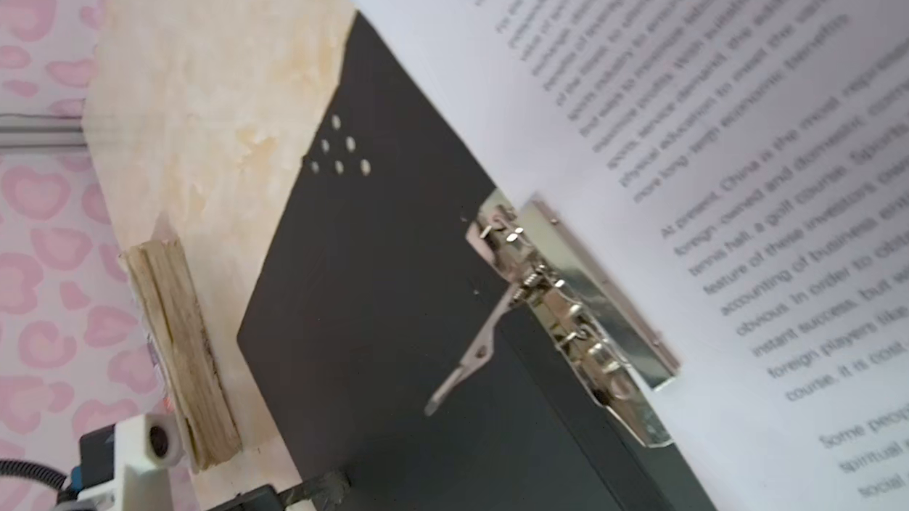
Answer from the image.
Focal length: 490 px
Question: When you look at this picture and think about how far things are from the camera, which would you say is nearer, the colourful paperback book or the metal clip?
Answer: metal clip

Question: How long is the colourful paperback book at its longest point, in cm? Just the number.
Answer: 19.3

